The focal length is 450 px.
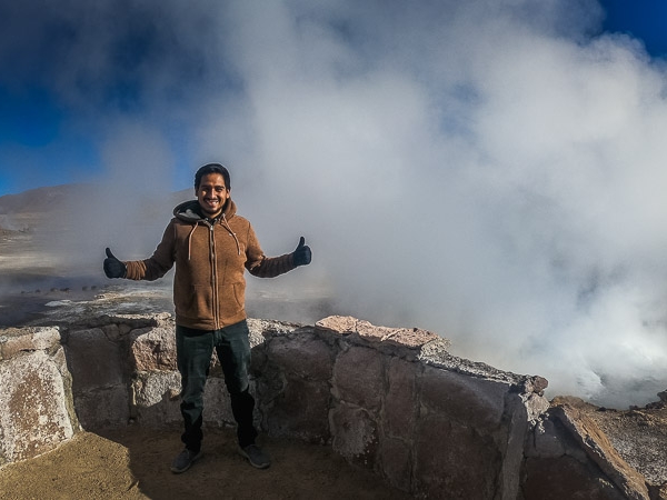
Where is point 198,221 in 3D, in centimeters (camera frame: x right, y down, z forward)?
(-71, -15, 243)

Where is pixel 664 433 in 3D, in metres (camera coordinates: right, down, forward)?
(3.12, 1.74, 4.17)

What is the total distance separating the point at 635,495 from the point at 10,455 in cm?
303

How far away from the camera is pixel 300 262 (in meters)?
2.45

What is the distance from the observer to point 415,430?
225 centimetres

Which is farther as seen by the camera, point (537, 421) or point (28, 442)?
point (28, 442)

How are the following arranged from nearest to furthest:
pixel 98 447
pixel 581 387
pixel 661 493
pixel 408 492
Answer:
pixel 661 493, pixel 408 492, pixel 98 447, pixel 581 387

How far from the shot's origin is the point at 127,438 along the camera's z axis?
9.40 feet

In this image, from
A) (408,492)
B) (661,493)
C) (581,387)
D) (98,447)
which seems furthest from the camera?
(581,387)

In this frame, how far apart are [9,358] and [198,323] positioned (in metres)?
1.16

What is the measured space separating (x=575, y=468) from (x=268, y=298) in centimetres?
959

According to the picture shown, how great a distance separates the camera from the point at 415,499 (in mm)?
2262

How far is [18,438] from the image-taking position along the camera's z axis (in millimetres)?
2607

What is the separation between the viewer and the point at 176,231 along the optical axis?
2.41 meters

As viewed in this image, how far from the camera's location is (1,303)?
1019cm

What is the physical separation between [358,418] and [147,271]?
139 cm

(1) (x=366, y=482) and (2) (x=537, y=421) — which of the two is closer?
(2) (x=537, y=421)

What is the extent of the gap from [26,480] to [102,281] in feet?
38.4

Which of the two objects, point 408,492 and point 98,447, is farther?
point 98,447

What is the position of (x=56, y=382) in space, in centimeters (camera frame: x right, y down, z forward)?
(-167, 80, 280)

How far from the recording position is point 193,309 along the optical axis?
2.37 metres

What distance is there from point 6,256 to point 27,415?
70.0 feet

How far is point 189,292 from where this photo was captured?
7.80 feet
